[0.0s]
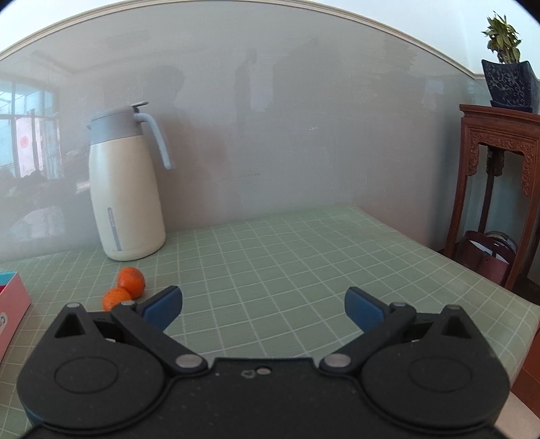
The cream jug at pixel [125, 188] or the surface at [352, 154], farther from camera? surface at [352, 154]
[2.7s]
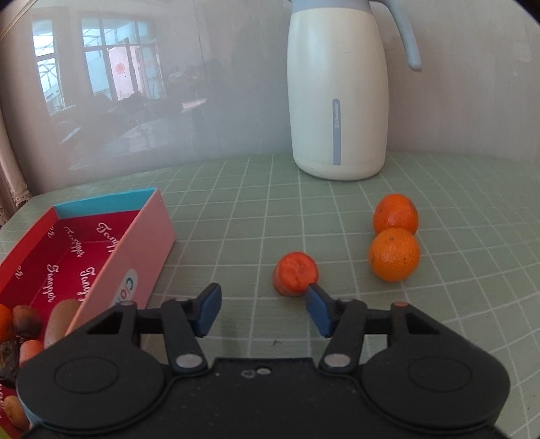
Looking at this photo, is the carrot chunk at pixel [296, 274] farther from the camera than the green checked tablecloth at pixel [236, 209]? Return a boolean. False
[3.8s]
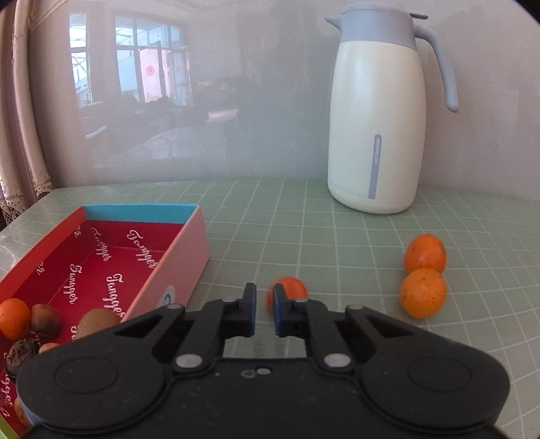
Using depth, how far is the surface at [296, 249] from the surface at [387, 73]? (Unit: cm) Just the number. 22
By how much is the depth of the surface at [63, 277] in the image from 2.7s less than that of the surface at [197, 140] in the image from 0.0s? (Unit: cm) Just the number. 28
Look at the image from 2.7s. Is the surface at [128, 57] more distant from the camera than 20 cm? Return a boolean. True
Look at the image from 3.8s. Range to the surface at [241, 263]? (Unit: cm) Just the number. 24
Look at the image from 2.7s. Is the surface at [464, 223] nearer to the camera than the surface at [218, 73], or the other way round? surface at [464, 223]
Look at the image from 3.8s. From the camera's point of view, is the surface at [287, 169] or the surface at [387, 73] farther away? surface at [287, 169]
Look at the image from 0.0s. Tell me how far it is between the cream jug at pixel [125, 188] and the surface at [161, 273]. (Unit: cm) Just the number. 15
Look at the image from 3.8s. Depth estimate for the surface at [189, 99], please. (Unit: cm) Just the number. 38
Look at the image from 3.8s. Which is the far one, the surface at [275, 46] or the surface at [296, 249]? surface at [275, 46]
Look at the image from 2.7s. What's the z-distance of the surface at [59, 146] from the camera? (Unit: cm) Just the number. 42
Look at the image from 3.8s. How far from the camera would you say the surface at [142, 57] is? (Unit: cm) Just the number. 35
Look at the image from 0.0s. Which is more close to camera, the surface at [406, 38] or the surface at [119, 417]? surface at [119, 417]
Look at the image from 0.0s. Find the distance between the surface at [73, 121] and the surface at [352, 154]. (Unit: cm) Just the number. 67
